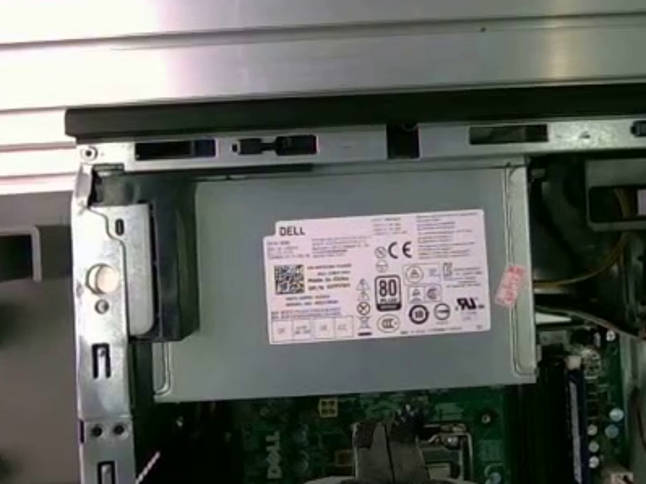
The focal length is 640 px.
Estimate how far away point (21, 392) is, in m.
0.37
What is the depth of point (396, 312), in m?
0.22
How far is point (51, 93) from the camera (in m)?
0.38
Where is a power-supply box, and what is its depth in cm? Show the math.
Location: (348, 276)
Edge pixels: (199, 289), (528, 272)
Apparent span = √((528 − 199)² + (289 − 272)²) = 329 px
Physical span ≈ 11.4 cm
Distance from the camera = focal length × physical span / apparent span = 640 × 11.4 / 329 = 22.2 cm
